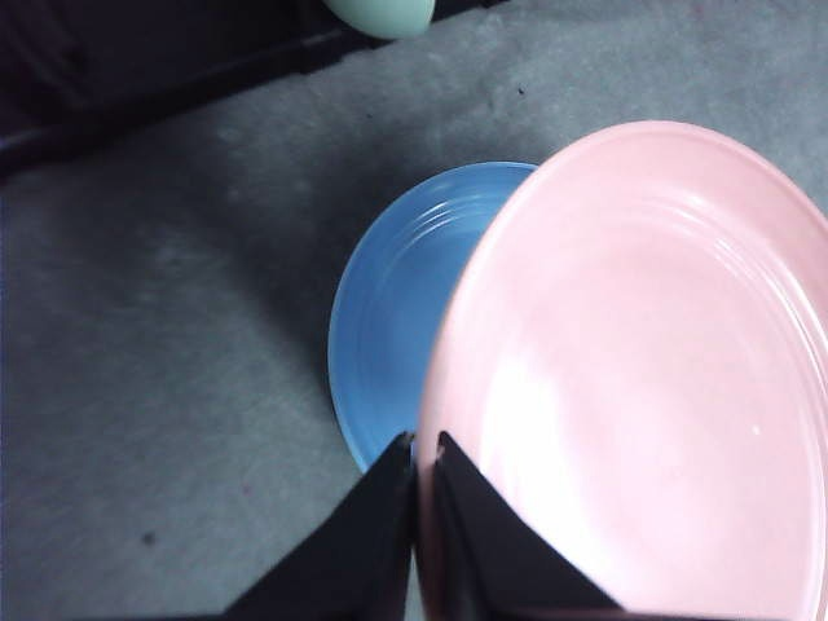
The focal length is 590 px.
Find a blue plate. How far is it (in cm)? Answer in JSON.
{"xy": [406, 264], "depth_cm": 29.1}
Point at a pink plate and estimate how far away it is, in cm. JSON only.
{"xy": [628, 371], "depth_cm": 19.3}
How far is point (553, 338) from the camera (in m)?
0.178
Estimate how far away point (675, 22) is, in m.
0.396
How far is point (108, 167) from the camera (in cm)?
27.4
